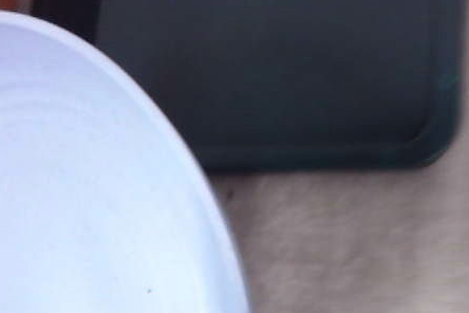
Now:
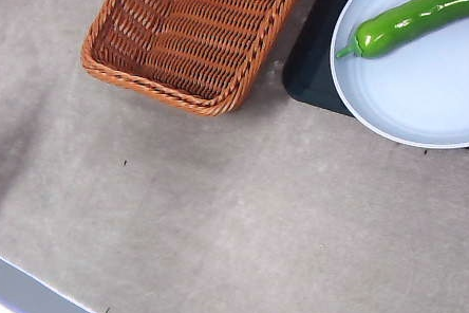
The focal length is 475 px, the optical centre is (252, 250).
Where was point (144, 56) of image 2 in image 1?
out of view
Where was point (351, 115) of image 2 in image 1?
hidden
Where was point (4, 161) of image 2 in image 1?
out of view
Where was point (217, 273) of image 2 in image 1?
out of view
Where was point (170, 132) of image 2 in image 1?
out of view
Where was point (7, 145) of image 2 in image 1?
out of view
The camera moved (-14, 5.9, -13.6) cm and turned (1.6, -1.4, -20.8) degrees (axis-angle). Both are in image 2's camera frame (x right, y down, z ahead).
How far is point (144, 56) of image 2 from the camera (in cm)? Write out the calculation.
In image 1: out of view, so can't triangulate
Estimated depth ~ 51.5 cm
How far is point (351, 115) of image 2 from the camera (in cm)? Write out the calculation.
In image 1: hidden, so can't triangulate
Estimated depth ~ 43.2 cm
